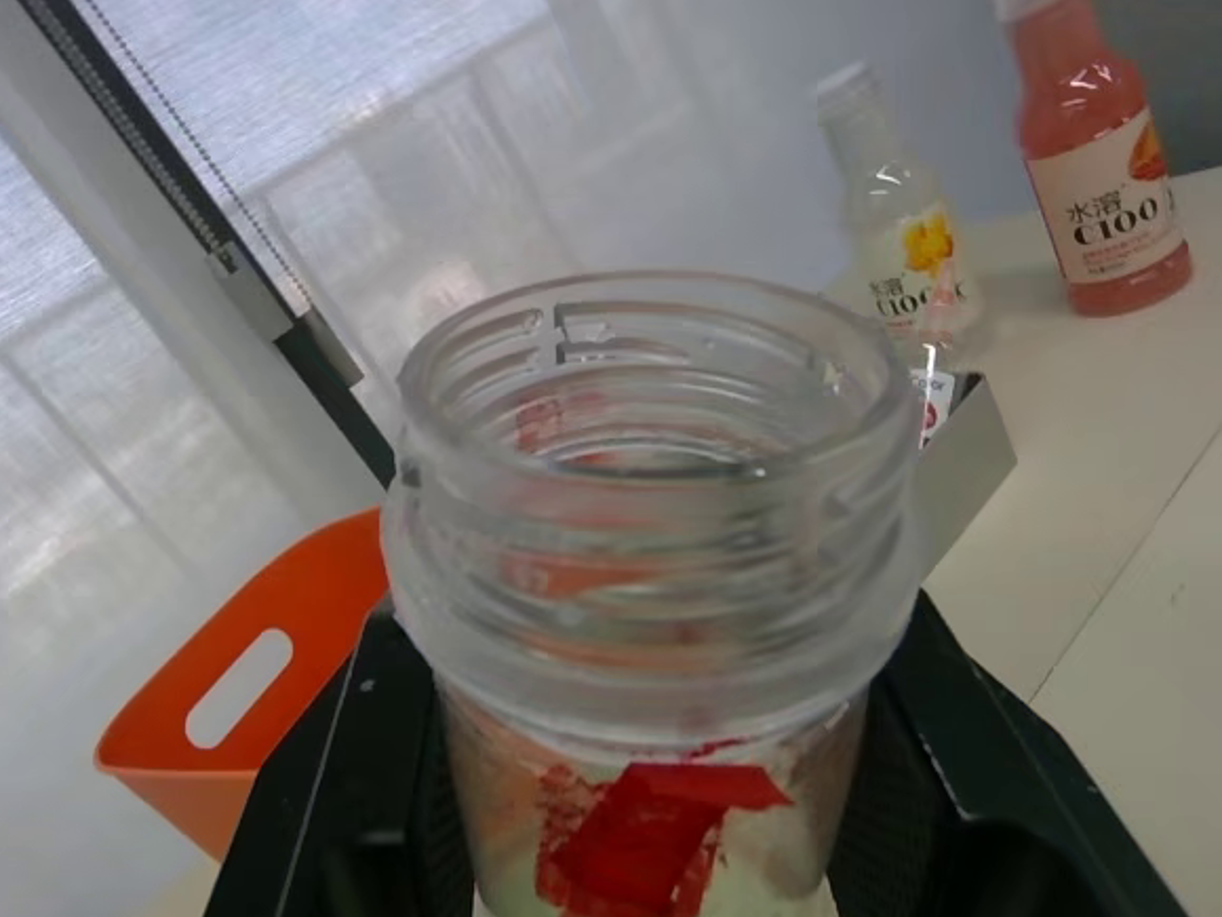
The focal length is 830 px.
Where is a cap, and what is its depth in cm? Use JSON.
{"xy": [854, 87], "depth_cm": 47.8}
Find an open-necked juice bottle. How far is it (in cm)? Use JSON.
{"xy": [1088, 133], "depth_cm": 44.2}
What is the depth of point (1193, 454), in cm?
36.3
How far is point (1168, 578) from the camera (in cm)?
31.8
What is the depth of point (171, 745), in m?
0.42
